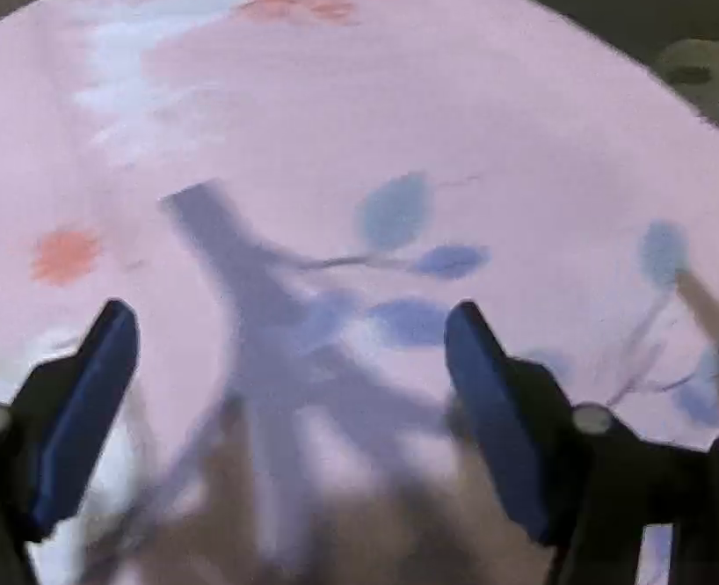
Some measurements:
For the log: distance between the spot at pixel <88, 268> and the spot at pixel <47, 32>?
A: 197 millimetres
B: 114 millimetres
A: 197 millimetres
Would you say the spot at pixel <88, 268> sits under 100 millimetres away from the camera?
A: Yes
B: No
B: No
What's the depth of the spot at pixel <47, 32> in this frame?
A: 94 millimetres
B: 283 millimetres
C: 491 millimetres
D: 163 millimetres
B: 283 millimetres
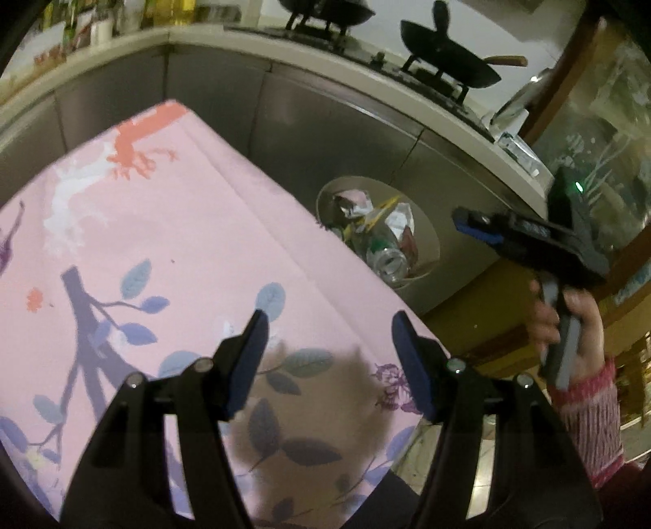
For the log: distance between the spot at pixel <321, 205> and the spot at pixel <167, 390>?
A: 329 millimetres
B: 491 millimetres
C: 1091 millimetres
D: 732 millimetres
A: 329 millimetres
Would you say the spot at pixel <456, 366> sits under 160 millimetres away from the camera?
A: Yes
B: No
A: Yes
What's the depth of the spot at pixel <446, 398> in this frame?
A: 37 millimetres
B: 121 millimetres
C: 67 millimetres
D: 21 millimetres
C: 67 millimetres
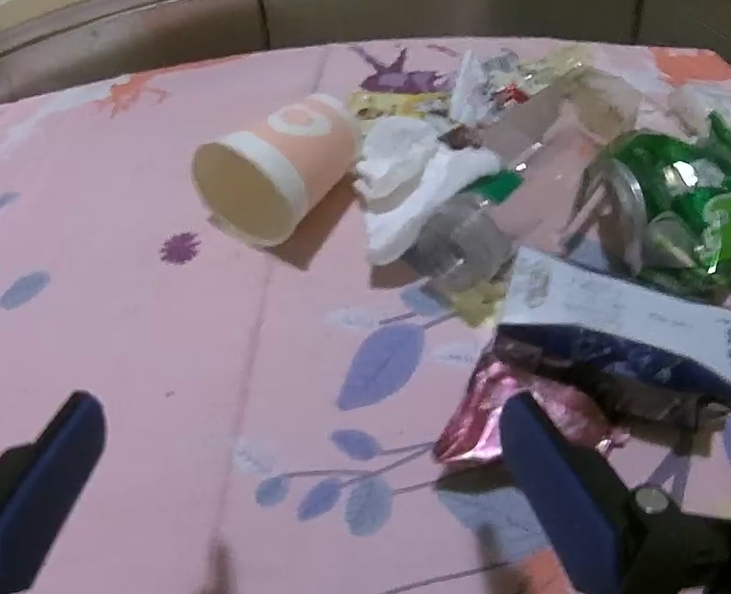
For the log: distance between the spot at pixel <372, 363> and the spot at pixel <129, 479>?
A: 123 millimetres
B: 86 millimetres
A: 123 millimetres
Would you say the spot at pixel <212, 173> sits under 190 millimetres away from the camera?
A: No
B: Yes
A: No
What's the depth of the spot at pixel <266, 554> in this frame?
A: 81 millimetres
B: 167 millimetres
B: 167 millimetres
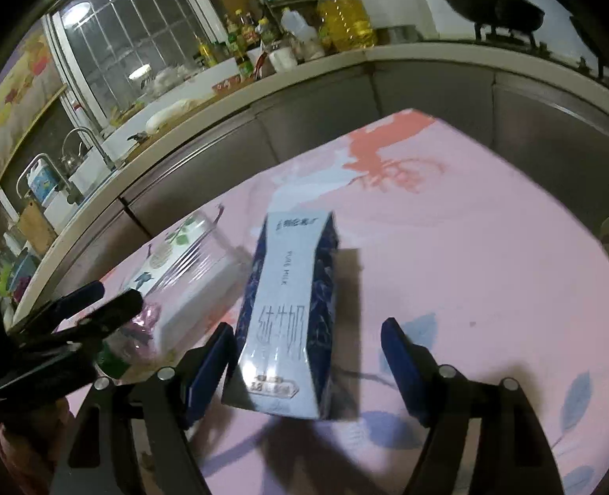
For the log: distance between the spot at pixel <337, 56> and the spot at pixel <322, 154>?
A: 259 millimetres
B: 433 millimetres
C: 723 millimetres
B: 433 millimetres
Would you say the spot at pixel <417, 293> sits under 310 millimetres away from the camera?
A: Yes
B: No
A: Yes
What's the depth of the spot at pixel <265, 365> in this frame?
A: 97 millimetres
B: 177 millimetres
C: 53 millimetres
A: 97 millimetres
